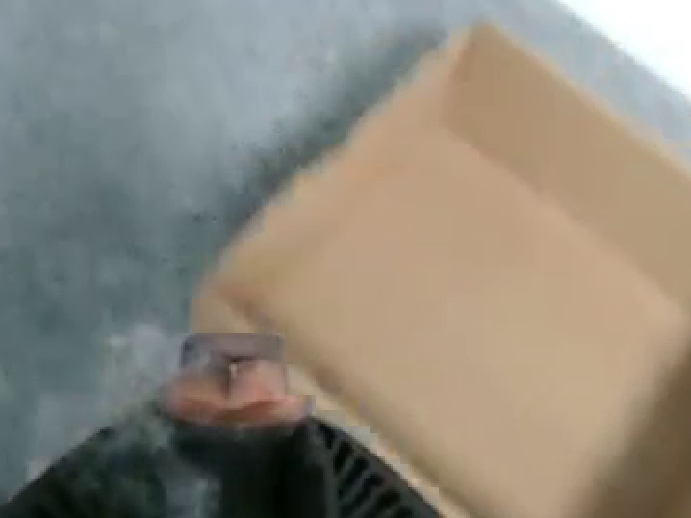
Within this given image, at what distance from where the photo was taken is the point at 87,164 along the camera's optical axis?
12.48 inches

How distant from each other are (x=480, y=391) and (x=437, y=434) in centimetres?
2.3

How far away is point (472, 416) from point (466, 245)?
0.223ft

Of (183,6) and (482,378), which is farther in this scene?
(183,6)

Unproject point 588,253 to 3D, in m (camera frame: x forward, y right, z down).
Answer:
(0.344, 0.093, -0.002)

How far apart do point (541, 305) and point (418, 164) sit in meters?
0.073

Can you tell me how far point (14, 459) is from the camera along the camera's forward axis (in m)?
0.261

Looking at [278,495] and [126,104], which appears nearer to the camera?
[278,495]

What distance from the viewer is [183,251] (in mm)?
308

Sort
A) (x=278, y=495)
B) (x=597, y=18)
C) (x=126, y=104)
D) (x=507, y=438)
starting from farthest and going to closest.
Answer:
(x=597, y=18) → (x=126, y=104) → (x=507, y=438) → (x=278, y=495)

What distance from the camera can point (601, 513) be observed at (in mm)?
296

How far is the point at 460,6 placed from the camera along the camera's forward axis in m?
0.398

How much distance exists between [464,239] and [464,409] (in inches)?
2.68

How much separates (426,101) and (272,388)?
0.756ft

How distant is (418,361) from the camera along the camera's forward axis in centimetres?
30.8

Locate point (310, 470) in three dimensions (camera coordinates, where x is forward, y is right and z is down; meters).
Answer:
(0.113, -0.005, 0.028)

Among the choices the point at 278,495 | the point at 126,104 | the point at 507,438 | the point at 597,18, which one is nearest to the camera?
the point at 278,495

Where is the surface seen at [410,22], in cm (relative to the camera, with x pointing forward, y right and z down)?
(38.7, 2.8, -10.4)

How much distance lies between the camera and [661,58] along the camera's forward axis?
38.9 cm

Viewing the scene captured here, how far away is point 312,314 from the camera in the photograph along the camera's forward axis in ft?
1.009

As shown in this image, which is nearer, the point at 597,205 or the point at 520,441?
the point at 520,441

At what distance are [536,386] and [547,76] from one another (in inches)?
4.31

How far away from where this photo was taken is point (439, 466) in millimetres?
291
